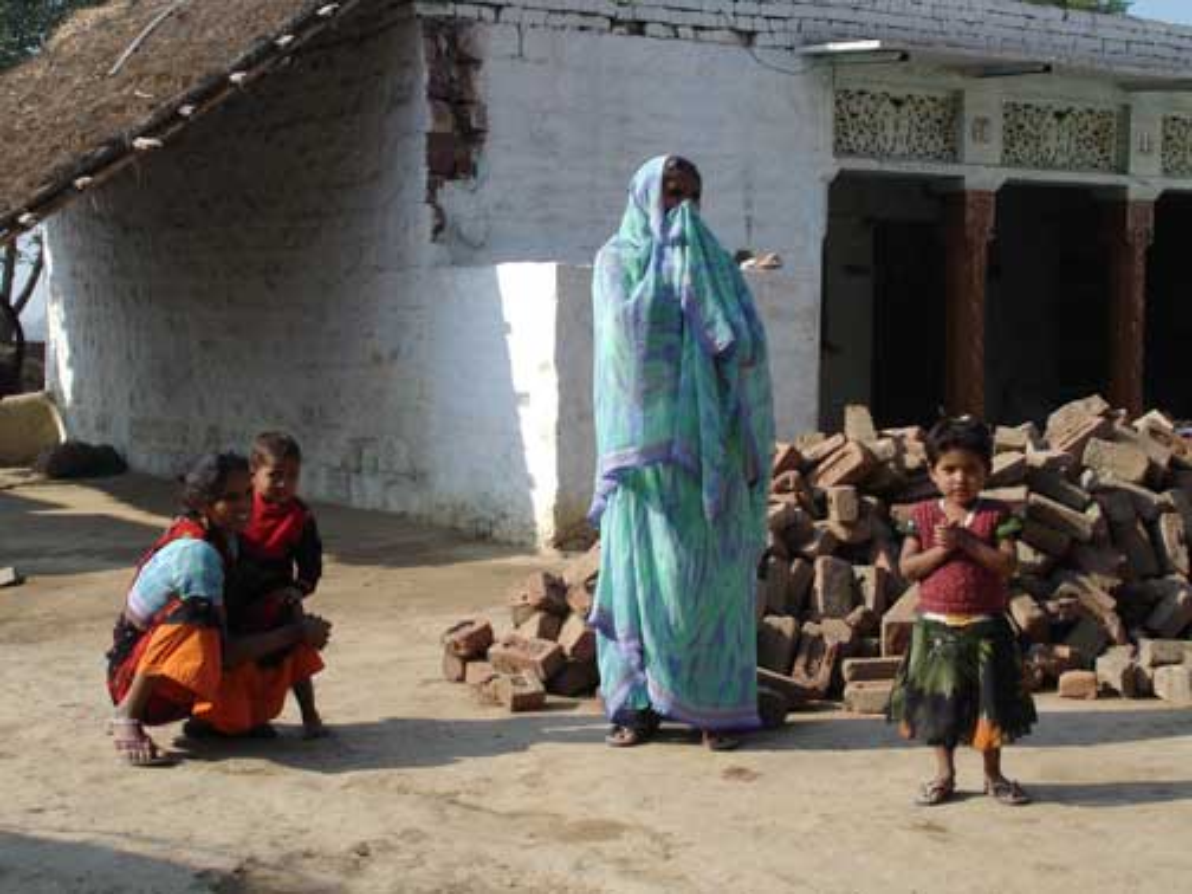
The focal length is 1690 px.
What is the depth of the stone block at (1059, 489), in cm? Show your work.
Endpoints: (1028, 474), (1091, 503)
Real size ~ 27.8 cm
Apparent size = sqrt((1091 - 1028)**2 + (503 - 474)**2) = 69 px
Depth = focal length * real size / apparent size = 1690 * 27.8 / 69 = 680.9 cm
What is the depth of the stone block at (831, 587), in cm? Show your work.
Endpoints: (833, 556), (833, 618)
Real size ~ 23.3 cm
Apparent size = 618 - 556 = 62 px
Depth = focal length * real size / apparent size = 1690 * 23.3 / 62 = 635.1 cm
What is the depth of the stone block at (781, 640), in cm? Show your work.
Endpoints: (778, 615), (778, 672)
Real size ~ 20.8 cm
Apparent size = 672 - 615 = 57 px
Depth = focal length * real size / apparent size = 1690 * 20.8 / 57 = 616.7 cm
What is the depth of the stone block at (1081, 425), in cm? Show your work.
Endpoints: (1043, 439), (1107, 402)
Real size ~ 33.5 cm
Apparent size = sqrt((1107 - 1043)**2 + (439 - 402)**2) = 74 px
Depth = focal length * real size / apparent size = 1690 * 33.5 / 74 = 765.1 cm
